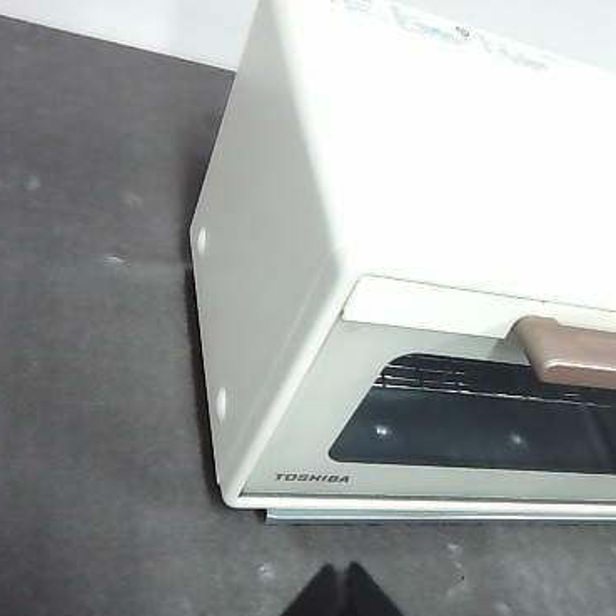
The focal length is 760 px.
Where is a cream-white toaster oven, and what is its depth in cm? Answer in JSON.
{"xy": [515, 282], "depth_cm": 29.1}
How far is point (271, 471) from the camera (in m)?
0.376
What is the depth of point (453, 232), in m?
0.293
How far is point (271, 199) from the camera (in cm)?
34.5
